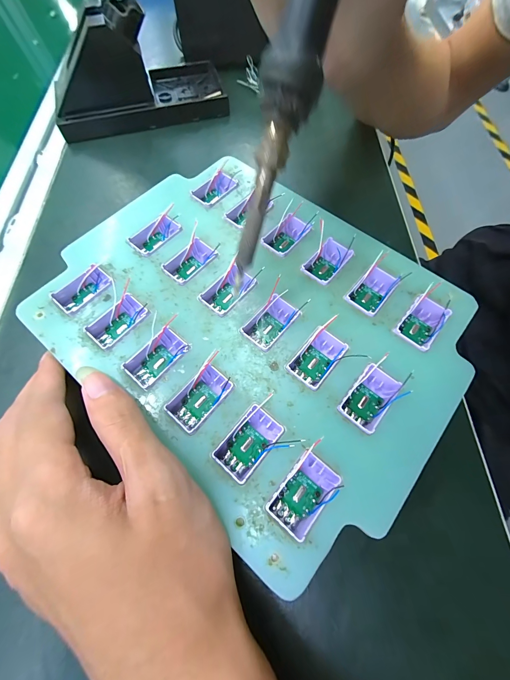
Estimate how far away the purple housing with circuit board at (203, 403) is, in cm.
14.0
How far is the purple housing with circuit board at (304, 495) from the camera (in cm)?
12.3
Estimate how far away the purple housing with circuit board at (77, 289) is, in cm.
16.4
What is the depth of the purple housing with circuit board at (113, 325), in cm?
15.6
